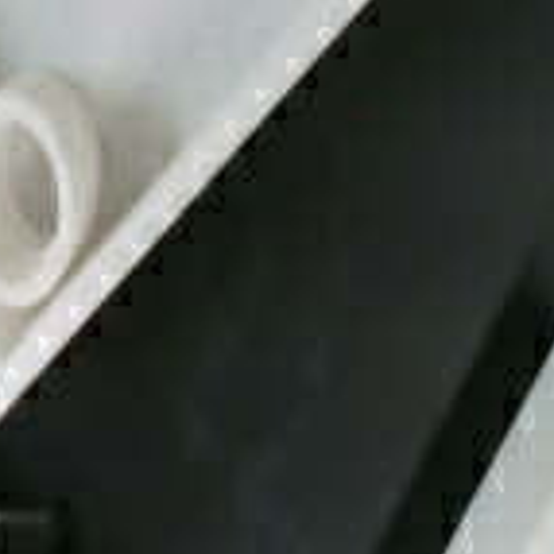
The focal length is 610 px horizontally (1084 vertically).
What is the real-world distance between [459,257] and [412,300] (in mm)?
16

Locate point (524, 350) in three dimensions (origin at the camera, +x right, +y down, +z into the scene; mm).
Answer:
(80, 13, 197)

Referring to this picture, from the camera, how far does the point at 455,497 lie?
206mm

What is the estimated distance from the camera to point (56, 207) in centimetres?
18.7

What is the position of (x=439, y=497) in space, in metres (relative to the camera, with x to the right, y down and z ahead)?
(0.055, 0.042, 0.206)

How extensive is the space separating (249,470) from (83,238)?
0.226ft

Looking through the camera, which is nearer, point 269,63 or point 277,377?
point 269,63

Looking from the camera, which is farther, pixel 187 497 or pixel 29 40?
pixel 187 497

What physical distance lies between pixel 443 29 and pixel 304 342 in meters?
0.07

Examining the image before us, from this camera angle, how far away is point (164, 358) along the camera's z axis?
198 mm

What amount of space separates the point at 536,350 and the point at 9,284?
0.522ft

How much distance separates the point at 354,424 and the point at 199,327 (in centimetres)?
5.4

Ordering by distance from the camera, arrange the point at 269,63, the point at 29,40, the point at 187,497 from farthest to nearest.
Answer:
the point at 187,497, the point at 29,40, the point at 269,63

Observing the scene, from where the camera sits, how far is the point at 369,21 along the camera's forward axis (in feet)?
0.59

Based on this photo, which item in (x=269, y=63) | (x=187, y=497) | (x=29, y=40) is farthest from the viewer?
(x=187, y=497)

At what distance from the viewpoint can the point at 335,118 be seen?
0.609 ft

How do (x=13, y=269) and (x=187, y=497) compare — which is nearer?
(x=13, y=269)

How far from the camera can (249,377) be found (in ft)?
0.65

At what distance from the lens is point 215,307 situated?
196 mm

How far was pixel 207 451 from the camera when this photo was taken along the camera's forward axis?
0.20 metres

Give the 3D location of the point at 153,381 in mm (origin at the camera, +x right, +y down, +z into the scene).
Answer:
(-40, 19, 200)

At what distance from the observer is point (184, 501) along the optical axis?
0.678 feet

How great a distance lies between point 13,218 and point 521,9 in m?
0.15
